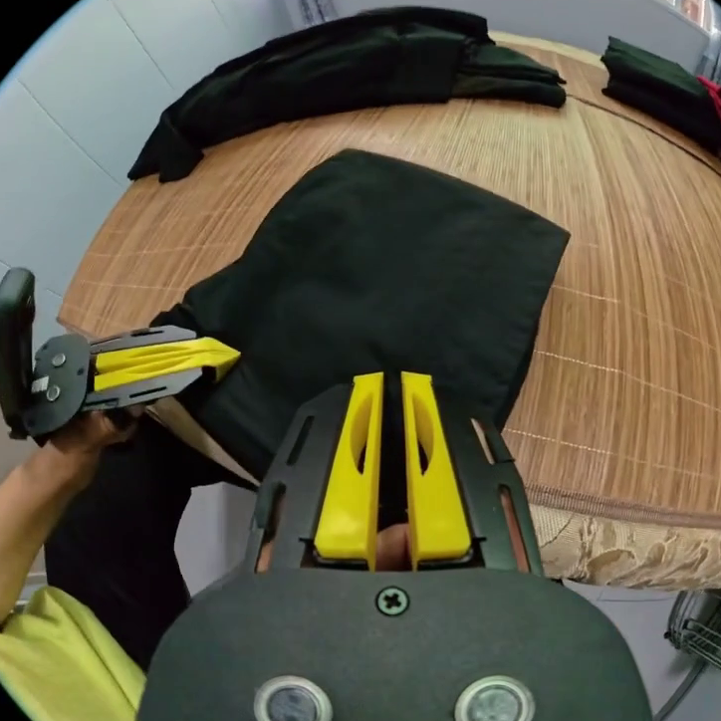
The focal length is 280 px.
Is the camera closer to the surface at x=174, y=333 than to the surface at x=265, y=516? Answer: nope
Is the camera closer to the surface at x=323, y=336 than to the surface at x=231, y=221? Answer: yep
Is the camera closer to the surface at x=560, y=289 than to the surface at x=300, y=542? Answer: nope
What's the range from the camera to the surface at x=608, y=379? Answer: 17.3 cm
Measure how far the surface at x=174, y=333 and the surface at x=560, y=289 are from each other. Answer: 35.9 cm
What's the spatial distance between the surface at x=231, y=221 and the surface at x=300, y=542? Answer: 42.7 cm
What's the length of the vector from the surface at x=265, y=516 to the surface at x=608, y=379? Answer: 26.1 cm
